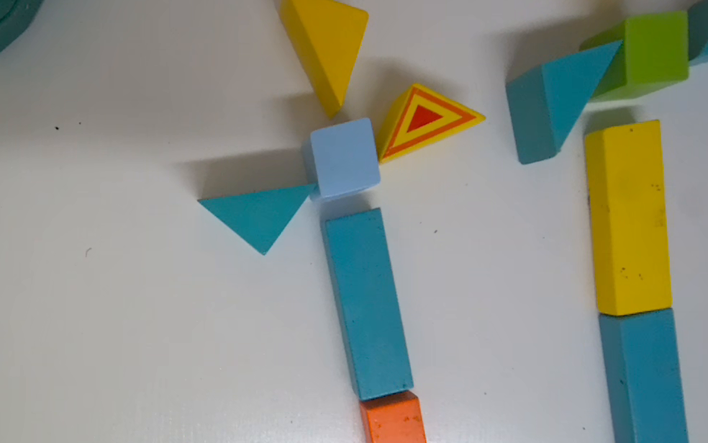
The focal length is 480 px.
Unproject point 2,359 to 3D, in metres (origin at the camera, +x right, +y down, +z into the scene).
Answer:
(-0.187, 0.068, 0.217)

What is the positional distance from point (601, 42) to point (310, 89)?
0.14 metres

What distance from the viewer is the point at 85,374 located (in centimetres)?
22.8

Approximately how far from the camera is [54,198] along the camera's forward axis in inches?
9.01

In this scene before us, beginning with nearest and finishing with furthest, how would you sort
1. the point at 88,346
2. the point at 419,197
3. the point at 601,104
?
the point at 88,346 → the point at 419,197 → the point at 601,104

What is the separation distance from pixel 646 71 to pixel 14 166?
31.3cm

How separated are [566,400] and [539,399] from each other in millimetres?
15

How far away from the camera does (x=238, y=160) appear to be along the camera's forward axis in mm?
255

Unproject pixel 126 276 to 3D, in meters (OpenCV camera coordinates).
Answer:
(-0.121, 0.027, 0.236)

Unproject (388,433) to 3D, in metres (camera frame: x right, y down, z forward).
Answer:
(0.017, 0.105, 0.254)

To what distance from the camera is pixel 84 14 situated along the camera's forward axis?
23.8 centimetres

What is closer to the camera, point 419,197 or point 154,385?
point 154,385

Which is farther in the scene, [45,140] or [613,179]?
[613,179]

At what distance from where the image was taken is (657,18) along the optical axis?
0.28 m

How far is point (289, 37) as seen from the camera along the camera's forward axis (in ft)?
0.86

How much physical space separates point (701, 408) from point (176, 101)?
332mm

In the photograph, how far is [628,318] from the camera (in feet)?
0.95

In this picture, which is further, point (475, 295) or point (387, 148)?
point (475, 295)

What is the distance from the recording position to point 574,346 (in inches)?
11.72

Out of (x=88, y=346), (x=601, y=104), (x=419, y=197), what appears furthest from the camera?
(x=601, y=104)

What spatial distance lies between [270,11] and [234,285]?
0.442 ft

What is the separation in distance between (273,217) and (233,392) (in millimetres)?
95

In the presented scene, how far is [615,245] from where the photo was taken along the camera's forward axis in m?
0.29
